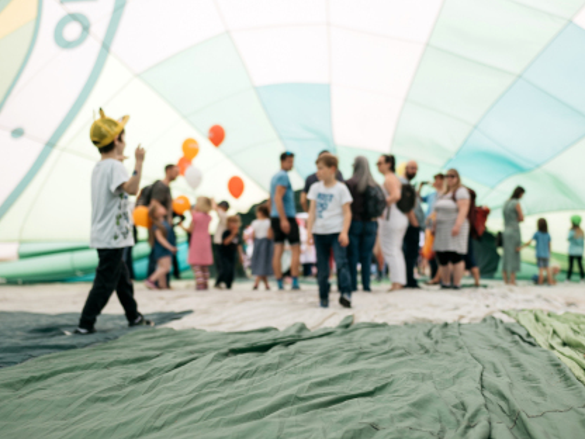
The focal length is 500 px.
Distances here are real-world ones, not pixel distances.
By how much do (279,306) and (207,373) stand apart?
2626 millimetres

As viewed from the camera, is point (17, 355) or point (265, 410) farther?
point (17, 355)

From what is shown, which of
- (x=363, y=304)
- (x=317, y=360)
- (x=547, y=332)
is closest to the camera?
(x=317, y=360)

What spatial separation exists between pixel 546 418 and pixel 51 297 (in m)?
6.20

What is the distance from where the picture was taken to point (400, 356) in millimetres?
2302

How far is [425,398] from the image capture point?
1590 mm

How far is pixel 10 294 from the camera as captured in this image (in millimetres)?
6807

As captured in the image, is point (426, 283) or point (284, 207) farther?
point (426, 283)

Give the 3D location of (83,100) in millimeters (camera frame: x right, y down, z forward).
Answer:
(-3134, -1832, 8192)

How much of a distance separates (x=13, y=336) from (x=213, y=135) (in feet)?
19.2

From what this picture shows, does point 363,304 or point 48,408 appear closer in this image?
point 48,408

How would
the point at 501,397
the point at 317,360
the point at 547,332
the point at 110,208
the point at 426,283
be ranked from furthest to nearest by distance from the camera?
the point at 426,283 → the point at 110,208 → the point at 547,332 → the point at 317,360 → the point at 501,397

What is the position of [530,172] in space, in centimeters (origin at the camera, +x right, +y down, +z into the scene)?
(459, -91, 894)

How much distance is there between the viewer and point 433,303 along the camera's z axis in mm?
4556

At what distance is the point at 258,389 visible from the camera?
185 centimetres

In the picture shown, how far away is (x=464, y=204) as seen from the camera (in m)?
6.13

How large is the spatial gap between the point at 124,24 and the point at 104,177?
4.74 metres

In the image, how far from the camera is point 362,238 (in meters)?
5.63

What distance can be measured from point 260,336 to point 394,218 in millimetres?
3797

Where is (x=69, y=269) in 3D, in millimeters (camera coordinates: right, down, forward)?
(-3793, 861, 9384)

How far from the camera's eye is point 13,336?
3.24 metres

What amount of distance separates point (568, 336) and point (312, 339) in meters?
1.36

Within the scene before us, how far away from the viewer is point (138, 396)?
1.92 meters
